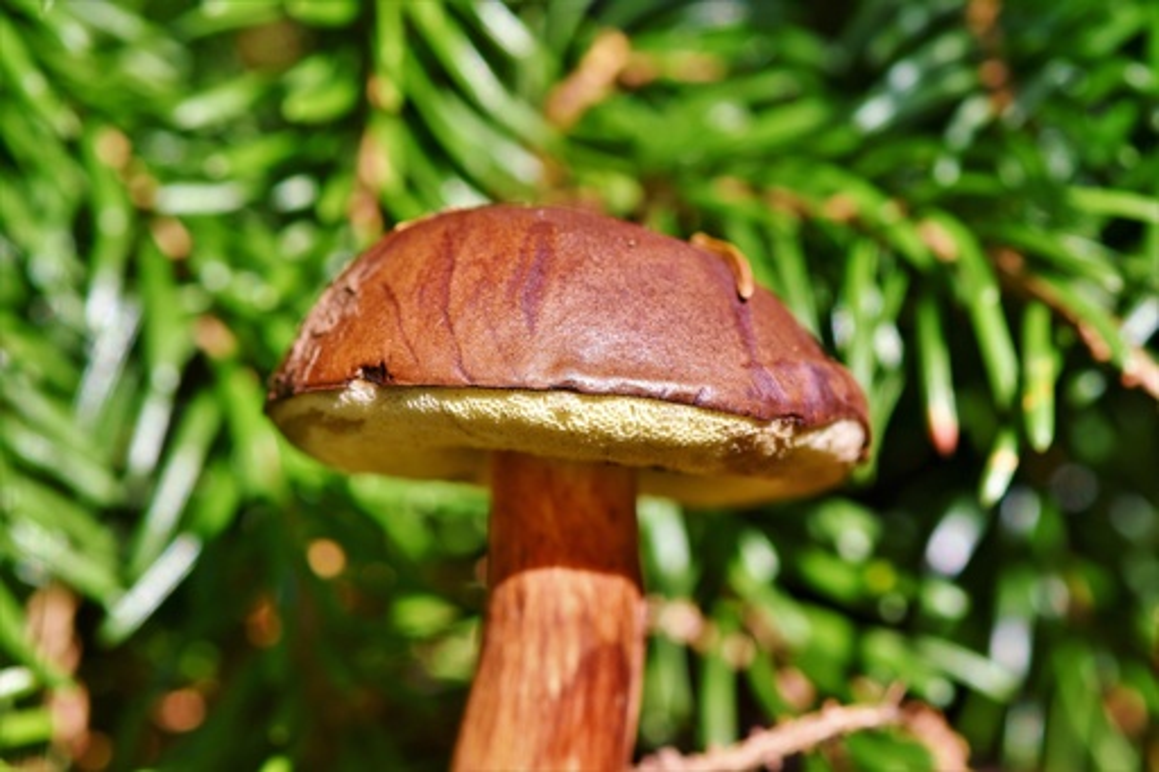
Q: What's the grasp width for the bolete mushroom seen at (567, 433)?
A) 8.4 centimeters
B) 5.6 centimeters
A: B
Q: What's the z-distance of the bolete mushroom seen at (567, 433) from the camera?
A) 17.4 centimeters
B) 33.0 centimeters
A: A
